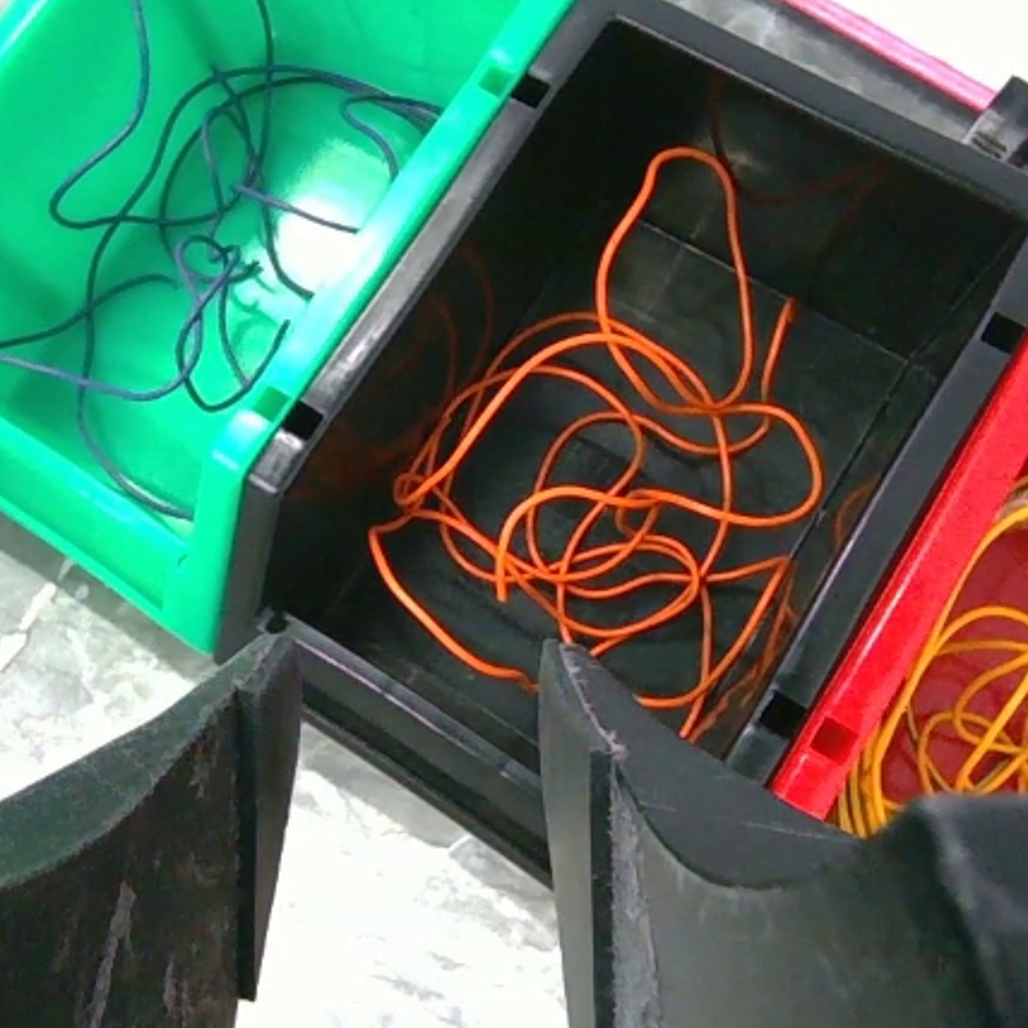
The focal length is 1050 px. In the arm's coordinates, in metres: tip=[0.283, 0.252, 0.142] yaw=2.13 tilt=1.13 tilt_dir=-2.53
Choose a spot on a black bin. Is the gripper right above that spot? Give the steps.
Black bin: pixel (909, 238)
Where the gripper would land: (479, 718)
Gap right in the picture ≈ 0.100 m
Gap up in the picture ≈ 0.106 m
Picture right, in the arm's axes = (cos(yaw), sin(yaw)) = (cos(2.13), sin(2.13)) = (-0.531, 0.848)
Picture up, in the arm's axes = (-sin(yaw), cos(yaw)) = (-0.848, -0.531)
Move = gap right × picture right + gap up × picture up = 0.100 × (-0.531, 0.848) + 0.106 × (-0.848, -0.531) = (-0.143, 0.029) m
New position = tip + move = (0.283, 0.252) + (-0.143, 0.029) = (0.140, 0.281) m
Length of the move = √((-0.143)² + 0.029²) = 0.146 m
Lined up (within 0.02 m)? 0.146 ≥ 0.02, so no
